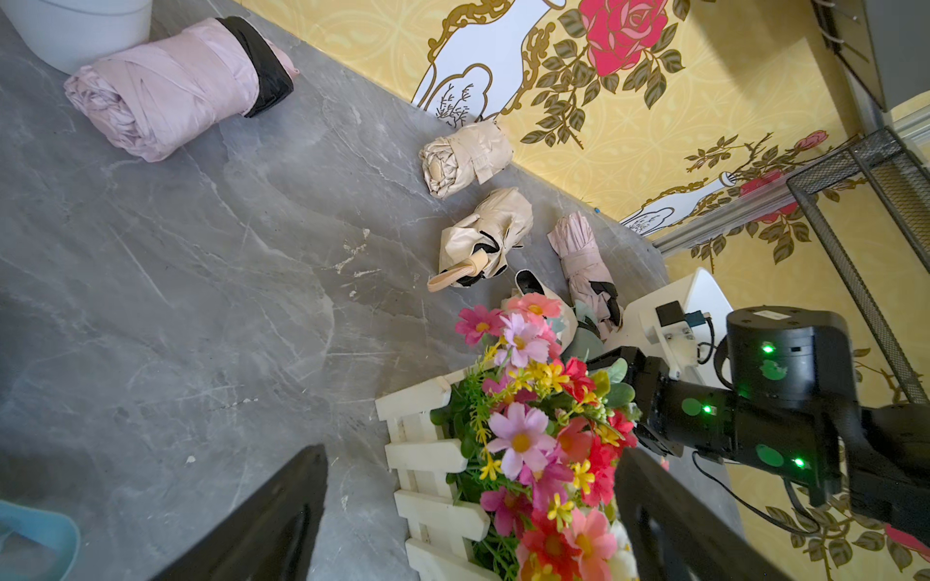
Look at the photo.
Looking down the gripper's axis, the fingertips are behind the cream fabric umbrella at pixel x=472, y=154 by 38.1 cm.
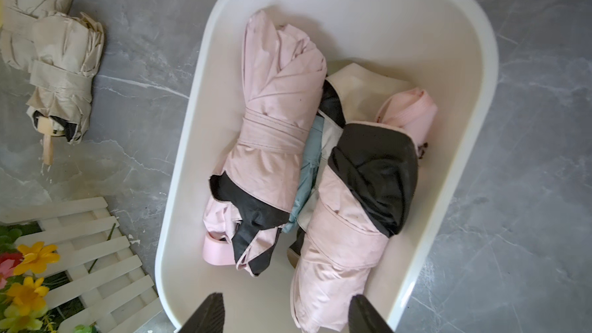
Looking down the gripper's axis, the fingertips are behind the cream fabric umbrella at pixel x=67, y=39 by 29.0 cm.
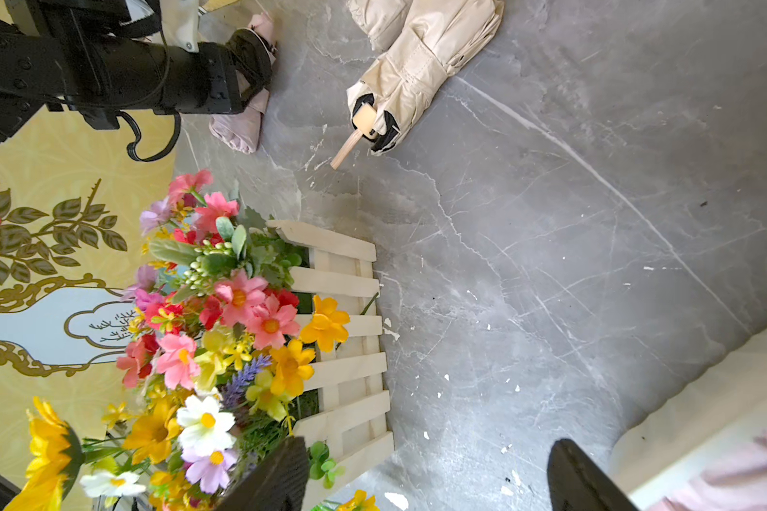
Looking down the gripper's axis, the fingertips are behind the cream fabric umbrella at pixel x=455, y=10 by 28.2 cm.
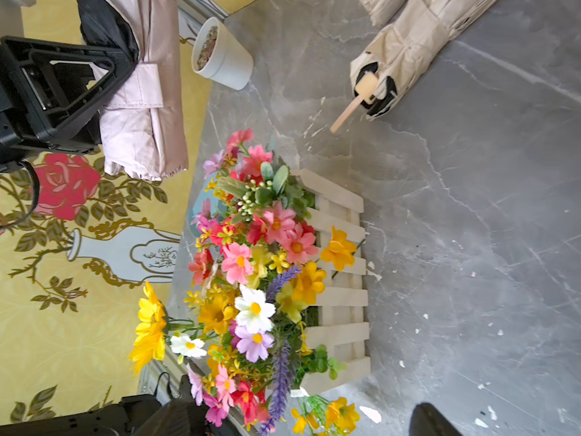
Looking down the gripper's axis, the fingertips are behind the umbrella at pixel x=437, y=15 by 28.8 cm.
